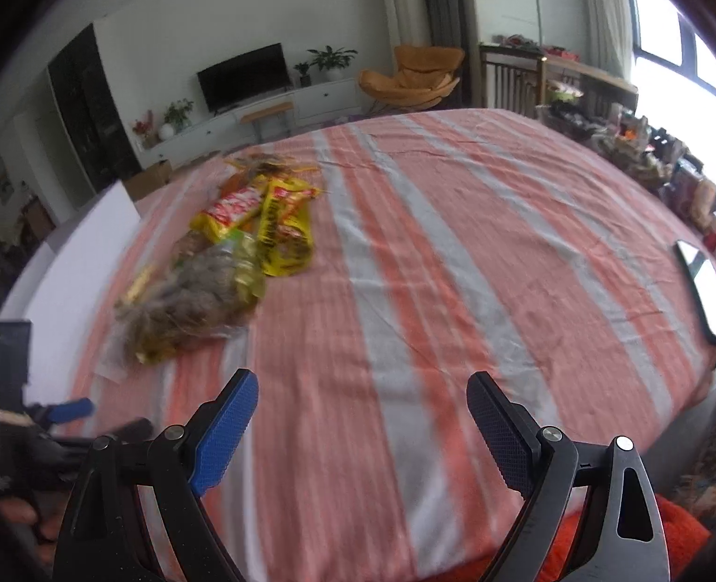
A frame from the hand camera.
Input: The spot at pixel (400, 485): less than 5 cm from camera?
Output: no
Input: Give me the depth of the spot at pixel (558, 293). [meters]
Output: 0.194
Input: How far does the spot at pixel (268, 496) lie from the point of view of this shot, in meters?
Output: 0.133
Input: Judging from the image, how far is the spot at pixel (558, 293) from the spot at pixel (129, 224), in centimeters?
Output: 66.3
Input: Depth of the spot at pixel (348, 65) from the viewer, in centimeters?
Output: 215.9
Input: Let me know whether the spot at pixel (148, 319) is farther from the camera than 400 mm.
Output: no
